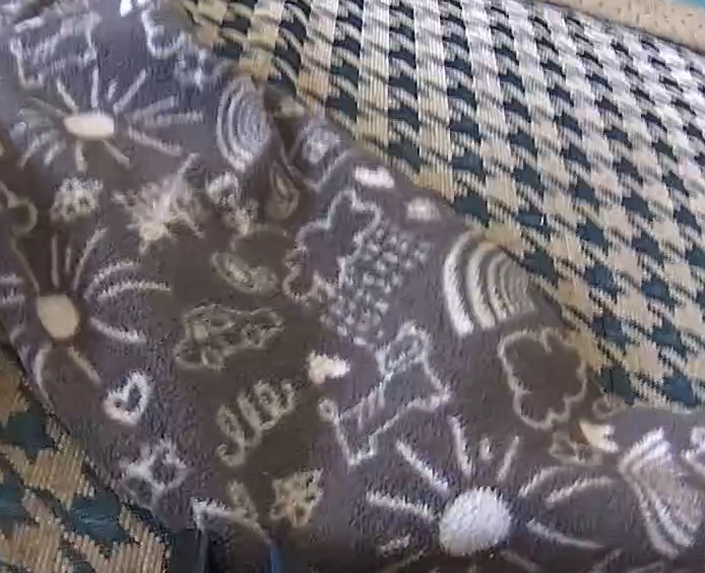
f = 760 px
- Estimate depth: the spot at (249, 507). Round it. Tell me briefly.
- From the viewpoint of this photo, the spot at (249, 507) is 16 centimeters away.
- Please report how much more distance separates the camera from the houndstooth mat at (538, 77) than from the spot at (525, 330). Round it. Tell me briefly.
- Depth-wise, the houndstooth mat at (538, 77) exceeds the spot at (525, 330) by 15 centimeters.
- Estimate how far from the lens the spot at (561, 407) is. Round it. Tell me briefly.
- Along the camera's viewing axis, the spot at (561, 407) is 18 centimeters out.
